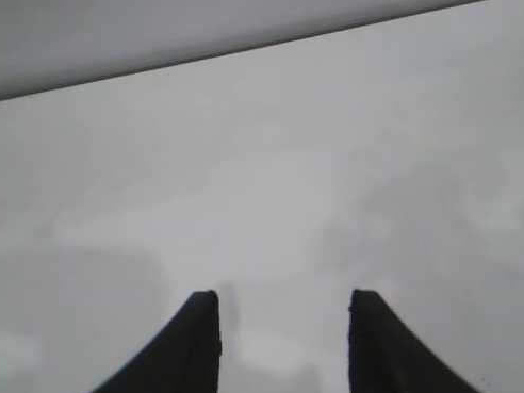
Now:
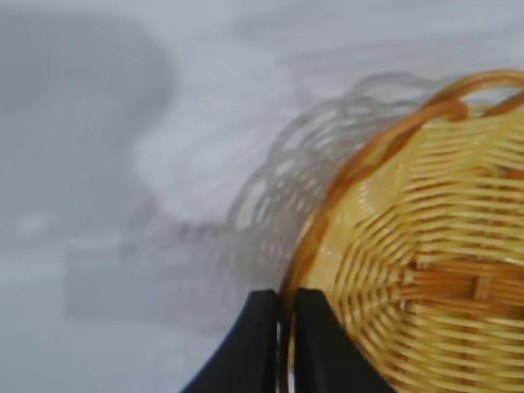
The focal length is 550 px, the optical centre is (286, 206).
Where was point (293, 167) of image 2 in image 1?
out of view
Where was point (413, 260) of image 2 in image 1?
out of view
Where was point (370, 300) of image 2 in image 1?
out of view
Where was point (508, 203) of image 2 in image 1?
out of view
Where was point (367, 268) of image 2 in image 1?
out of view
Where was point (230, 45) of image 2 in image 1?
out of view
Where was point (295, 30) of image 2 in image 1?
out of view
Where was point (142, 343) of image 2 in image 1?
out of view
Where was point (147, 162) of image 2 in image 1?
out of view
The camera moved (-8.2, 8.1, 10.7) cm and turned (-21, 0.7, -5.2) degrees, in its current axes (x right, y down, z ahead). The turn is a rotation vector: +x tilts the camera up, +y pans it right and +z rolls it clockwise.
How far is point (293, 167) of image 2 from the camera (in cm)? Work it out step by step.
In image 1: out of view, so can't triangulate
Depth ≈ 17.6 cm
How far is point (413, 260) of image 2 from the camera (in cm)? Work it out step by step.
In image 1: out of view, so can't triangulate
Depth ≈ 17.6 cm
